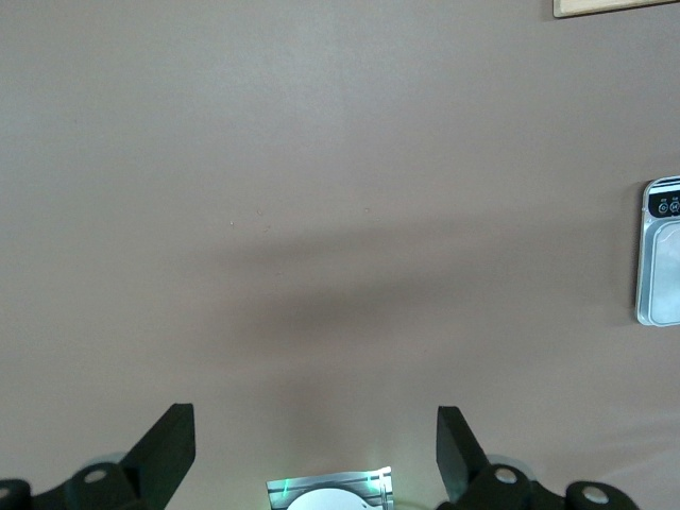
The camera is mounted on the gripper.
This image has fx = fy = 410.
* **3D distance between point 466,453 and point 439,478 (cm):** 63
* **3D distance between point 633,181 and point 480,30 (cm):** 28
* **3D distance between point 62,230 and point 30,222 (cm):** 4
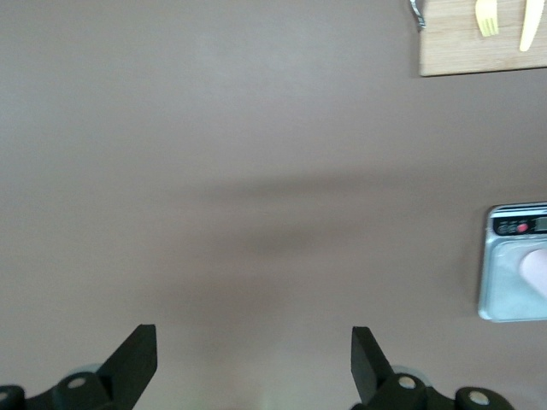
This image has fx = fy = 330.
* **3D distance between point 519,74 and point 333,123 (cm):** 27
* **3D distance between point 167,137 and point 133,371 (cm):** 43
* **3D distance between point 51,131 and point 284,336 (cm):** 52
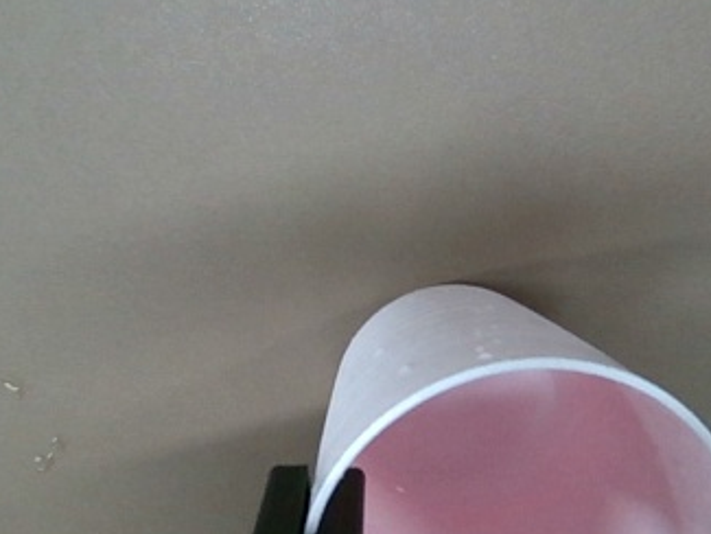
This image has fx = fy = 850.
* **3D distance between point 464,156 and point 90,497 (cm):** 14
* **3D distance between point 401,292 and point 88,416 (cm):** 9
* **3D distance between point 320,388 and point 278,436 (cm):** 2
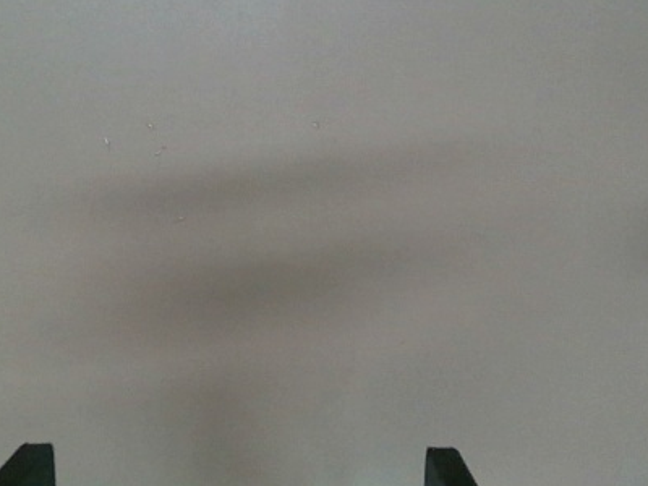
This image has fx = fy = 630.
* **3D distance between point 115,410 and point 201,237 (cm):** 20
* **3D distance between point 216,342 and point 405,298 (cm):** 18
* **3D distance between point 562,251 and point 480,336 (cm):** 11
